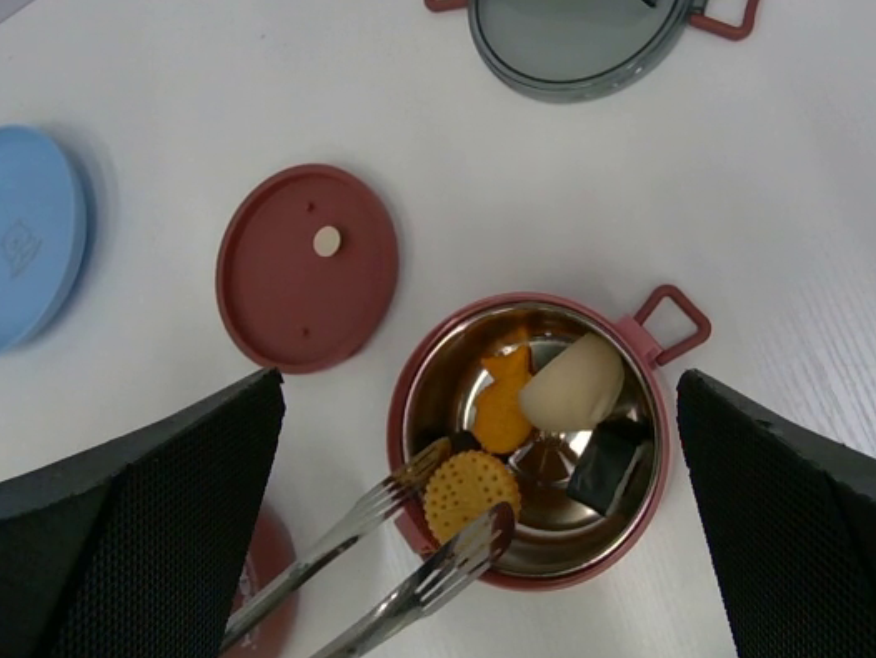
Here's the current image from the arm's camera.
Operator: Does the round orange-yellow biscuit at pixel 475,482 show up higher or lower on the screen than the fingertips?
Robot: Lower.
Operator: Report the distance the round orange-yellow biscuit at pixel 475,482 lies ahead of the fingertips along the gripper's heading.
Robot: Approximately 5.2 centimetres.
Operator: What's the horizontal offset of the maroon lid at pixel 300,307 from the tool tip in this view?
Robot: Left: 12.7 centimetres.
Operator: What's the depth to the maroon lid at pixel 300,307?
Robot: Approximately 45.0 centimetres.
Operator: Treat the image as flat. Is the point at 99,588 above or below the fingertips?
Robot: Below.
